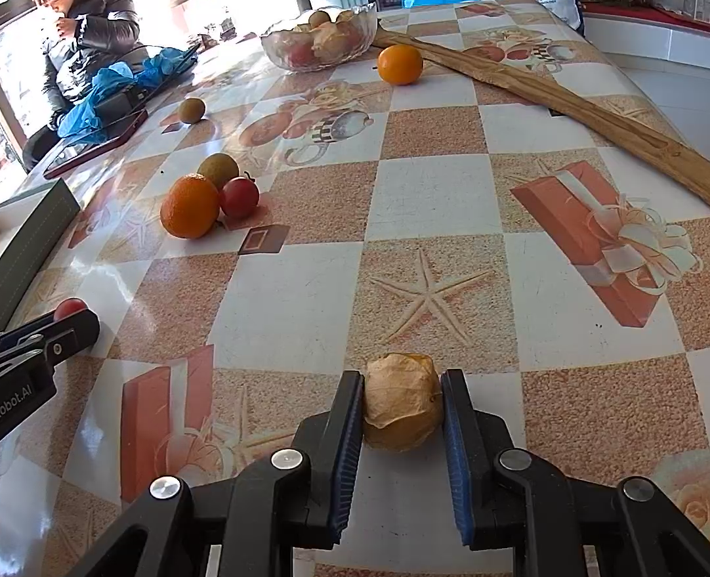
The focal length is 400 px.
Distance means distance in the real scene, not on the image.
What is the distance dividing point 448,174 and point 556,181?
0.06 m

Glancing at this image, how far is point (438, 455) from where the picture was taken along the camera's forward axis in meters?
0.11

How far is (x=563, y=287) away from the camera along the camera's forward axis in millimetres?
141

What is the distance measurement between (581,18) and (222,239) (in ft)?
5.65

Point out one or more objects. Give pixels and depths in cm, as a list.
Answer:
- tan papery-husked fruit [401, 400]: 9.9 cm
- long wooden board [597, 119]: 18.8 cm

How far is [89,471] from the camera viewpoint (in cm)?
13.5

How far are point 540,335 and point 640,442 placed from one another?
0.05 metres

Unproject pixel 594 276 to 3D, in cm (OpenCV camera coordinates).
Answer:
(9.4, -0.4, 13.9)

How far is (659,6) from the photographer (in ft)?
4.01

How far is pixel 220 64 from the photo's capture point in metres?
0.49

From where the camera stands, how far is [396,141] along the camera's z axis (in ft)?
0.76

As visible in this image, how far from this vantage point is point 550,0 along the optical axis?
3.714ft

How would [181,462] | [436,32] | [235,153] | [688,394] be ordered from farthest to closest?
[436,32]
[235,153]
[181,462]
[688,394]

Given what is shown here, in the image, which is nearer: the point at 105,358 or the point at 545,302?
the point at 545,302

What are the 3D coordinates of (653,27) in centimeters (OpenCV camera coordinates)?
(133.1, -121.5, 118.4)

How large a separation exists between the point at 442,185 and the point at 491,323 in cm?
8.6

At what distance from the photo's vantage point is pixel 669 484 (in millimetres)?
83

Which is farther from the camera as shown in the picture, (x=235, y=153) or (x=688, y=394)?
(x=235, y=153)
